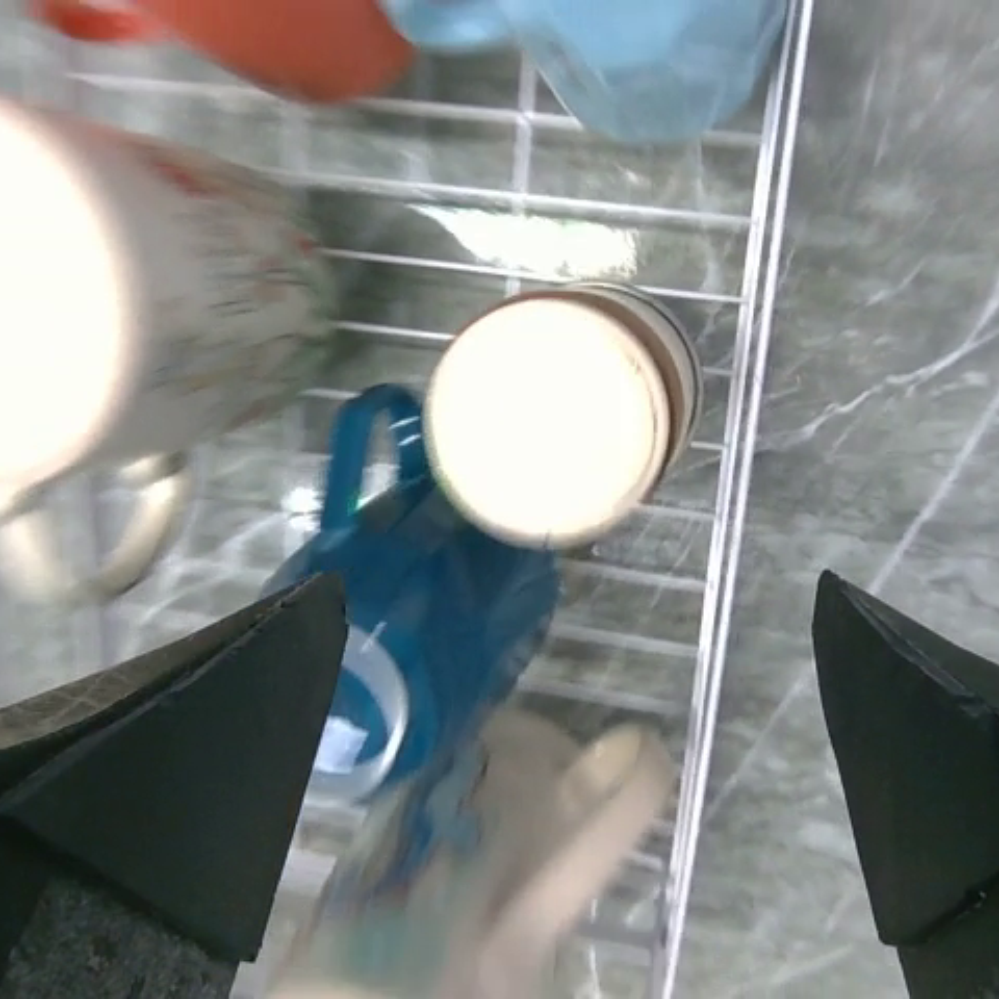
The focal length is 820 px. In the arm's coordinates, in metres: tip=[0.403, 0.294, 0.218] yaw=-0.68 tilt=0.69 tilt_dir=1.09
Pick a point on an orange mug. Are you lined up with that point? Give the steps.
Orange mug: pixel (306, 50)
Spot straight below the gripper: (627, 512)
Gap right in the image: about -0.104 m
Gap up in the image: about 0.129 m
Image right, in the arm's axes = (cos(yaw), sin(yaw)) = (cos(-0.68), sin(-0.68)) = (0.778, -0.629)
Image up, in the arm's axes = (-sin(yaw), cos(yaw)) = (0.629, 0.778)
Move = gap right * image right + gap up * image up = -0.104 * (0.778, -0.629) + 0.129 * (0.629, 0.778) = (0.000, 0.166) m
Goal = tip + move = (0.403, 0.294) + (0.000, 0.166) = (0.403, 0.460) m
Distance to move = sqrt(0.000^2 + 0.166^2) = 0.166 m
Lined up (within 0.02 m)? 0.166 >= 0.02, so no
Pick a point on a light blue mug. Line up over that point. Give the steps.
Light blue mug: pixel (650, 71)
Spot straight below the gripper: (627, 512)
Gap right in the image: about 0.003 m
Gap up in the image: about 0.111 m
Image right, in the arm's axes = (cos(yaw), sin(yaw)) = (cos(-0.68), sin(-0.68)) = (0.778, -0.629)
Image up, in the arm's axes = (-sin(yaw), cos(yaw)) = (0.629, 0.778)
Move = gap right * image right + gap up * image up = 0.003 * (0.778, -0.629) + 0.111 * (0.629, 0.778) = (0.072, 0.084) m
Goal = tip + move = (0.403, 0.294) + (0.072, 0.084) = (0.475, 0.378) m
Distance to move = sqrt(0.072^2 + 0.084^2) = 0.111 m
Lined up to begin with (within 0.02 m)? 0.111 >= 0.02, so no
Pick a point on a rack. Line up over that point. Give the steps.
Rack: pixel (458, 196)
Spot straight below the gripper: (627, 512)
Gap right in the image: about -0.088 m
Gap up in the image: about 0.100 m
Image right, in the arm's axes = (cos(yaw), sin(yaw)) = (cos(-0.68), sin(-0.68)) = (0.778, -0.629)
Image up, in the arm's axes = (-sin(yaw), cos(yaw)) = (0.629, 0.778)
Move = gap right * image right + gap up * image up = -0.088 * (0.778, -0.629) + 0.100 * (0.629, 0.778) = (-0.006, 0.133) m
Goal = tip + move = (0.403, 0.294) + (-0.006, 0.133) = (0.397, 0.427) m
Distance to move = sqrt((-0.006)^2 + 0.133^2) = 0.133 m
Lined up to begin with (within 0.02 m)? 0.133 >= 0.02, so no
